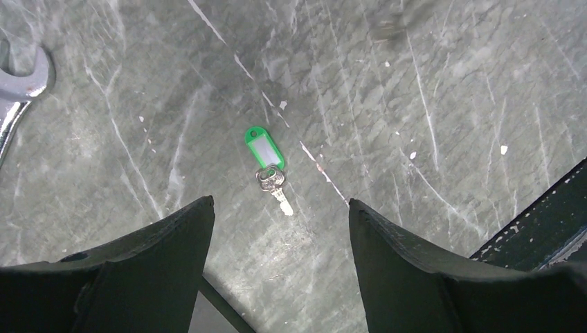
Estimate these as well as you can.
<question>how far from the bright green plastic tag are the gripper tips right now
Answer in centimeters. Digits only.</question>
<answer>13.8</answer>
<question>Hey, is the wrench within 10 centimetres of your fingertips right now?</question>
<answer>Nope</answer>
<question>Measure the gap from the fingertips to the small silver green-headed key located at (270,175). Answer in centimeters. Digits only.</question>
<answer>13.6</answer>
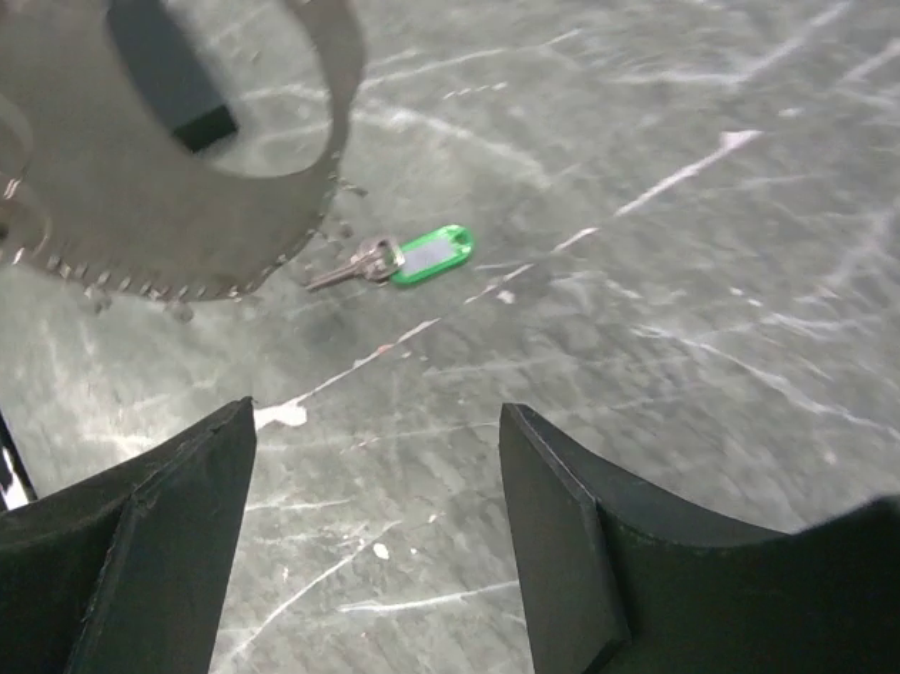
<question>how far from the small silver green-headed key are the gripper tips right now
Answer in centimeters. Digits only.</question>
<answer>19.3</answer>
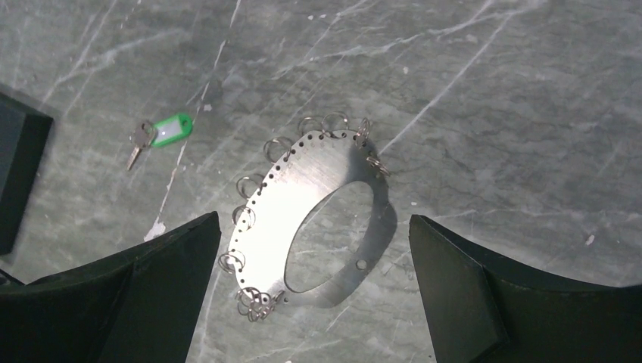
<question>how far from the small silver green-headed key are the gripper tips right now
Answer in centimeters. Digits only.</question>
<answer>21.8</answer>
